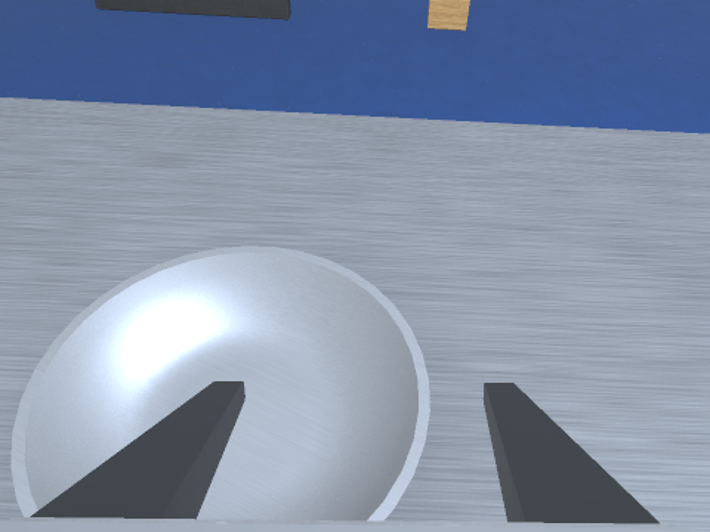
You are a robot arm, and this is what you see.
From the lens, the bowl near (256,328) is about 20.1 cm away.
Between the spot at pixel (570,259) and the spot at pixel (537,87), the nearer to the camera turns out to be the spot at pixel (570,259).
Between the spot at pixel (59,212) and the spot at pixel (454,309), the one more in the foreground is the spot at pixel (454,309).
The spot at pixel (576,387) appears at a camera distance of 19.2 cm.
Looking at the spot at pixel (672,266) and the spot at pixel (269,147), the camera sits closer to the spot at pixel (672,266).
